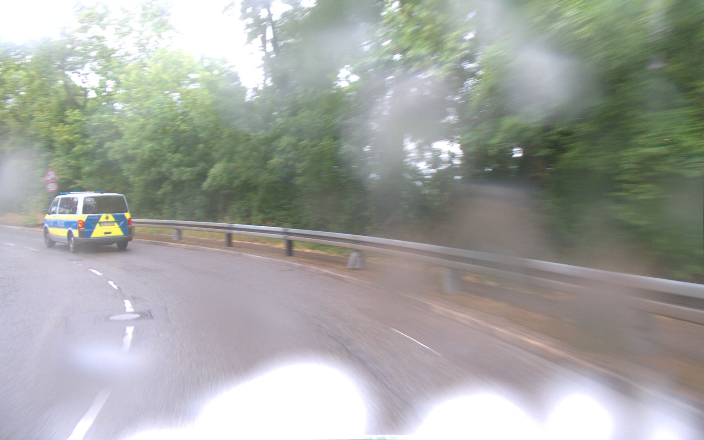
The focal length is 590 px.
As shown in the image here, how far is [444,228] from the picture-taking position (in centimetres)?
1550

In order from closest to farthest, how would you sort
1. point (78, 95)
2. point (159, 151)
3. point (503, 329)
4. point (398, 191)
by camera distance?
point (503, 329) → point (398, 191) → point (159, 151) → point (78, 95)

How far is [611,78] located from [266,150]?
14240 millimetres

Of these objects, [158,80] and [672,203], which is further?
[158,80]

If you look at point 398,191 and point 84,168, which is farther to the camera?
point 84,168

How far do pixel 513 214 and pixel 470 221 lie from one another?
4.95 feet

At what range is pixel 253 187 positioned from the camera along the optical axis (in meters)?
25.3

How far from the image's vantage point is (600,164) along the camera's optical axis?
30.2 feet

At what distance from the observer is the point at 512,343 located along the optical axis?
660 cm

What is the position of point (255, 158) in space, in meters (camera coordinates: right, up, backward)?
(-3.98, 2.13, -22.98)

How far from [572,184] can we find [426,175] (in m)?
9.07

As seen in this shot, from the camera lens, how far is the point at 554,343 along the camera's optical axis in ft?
20.0

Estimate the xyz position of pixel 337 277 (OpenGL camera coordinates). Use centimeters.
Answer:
(-44, -124, -1256)

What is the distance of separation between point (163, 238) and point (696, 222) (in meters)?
19.6

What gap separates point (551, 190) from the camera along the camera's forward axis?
1097cm

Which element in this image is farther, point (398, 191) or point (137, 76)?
point (137, 76)

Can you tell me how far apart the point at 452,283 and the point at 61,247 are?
17923 mm

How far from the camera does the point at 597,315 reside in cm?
756

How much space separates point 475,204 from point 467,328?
22.9 feet

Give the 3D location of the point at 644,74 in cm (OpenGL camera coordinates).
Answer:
(414, 195, -853)

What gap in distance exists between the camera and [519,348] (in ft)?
21.1

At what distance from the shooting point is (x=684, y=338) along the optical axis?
245 inches

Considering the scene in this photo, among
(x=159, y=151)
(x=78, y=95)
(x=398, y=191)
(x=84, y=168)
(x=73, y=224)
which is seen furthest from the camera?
(x=78, y=95)
